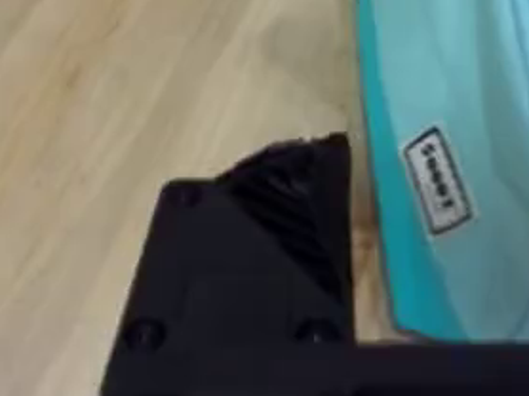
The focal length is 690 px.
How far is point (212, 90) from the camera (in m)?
0.29
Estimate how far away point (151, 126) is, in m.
0.28
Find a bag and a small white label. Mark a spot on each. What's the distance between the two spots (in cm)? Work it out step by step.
Bag: at (480, 139), depth ~ 20.5 cm
Small white label: at (429, 157), depth ~ 22.1 cm
Offset across the image ~ 1.5 cm
Depth offset = 22.1 - 20.5 = 1.6 cm
Distance = sqrt(offset across the image**2 + depth offset**2) = sqrt(1.5**2 + 1.6**2) = 2.2 cm
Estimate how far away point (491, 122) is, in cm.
20.2
